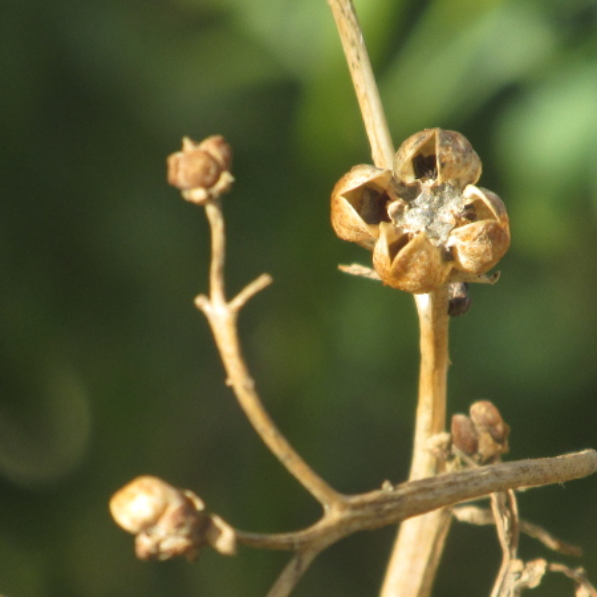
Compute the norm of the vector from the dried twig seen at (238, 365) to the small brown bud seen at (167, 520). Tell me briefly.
Just about 1.2 cm.

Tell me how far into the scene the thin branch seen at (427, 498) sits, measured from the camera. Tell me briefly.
It's 7.5 cm away.

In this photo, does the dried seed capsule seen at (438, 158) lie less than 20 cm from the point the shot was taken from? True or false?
true

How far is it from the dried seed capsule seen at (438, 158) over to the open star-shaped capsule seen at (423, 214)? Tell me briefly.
roughly 0.3 cm

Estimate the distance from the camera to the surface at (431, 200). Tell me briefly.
The camera is 7.8 cm from the surface at (431, 200).

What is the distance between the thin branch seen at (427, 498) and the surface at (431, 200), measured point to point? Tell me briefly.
Straight line: 1.5 cm.

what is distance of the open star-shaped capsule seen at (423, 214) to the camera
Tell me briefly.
7.8 cm, roughly.

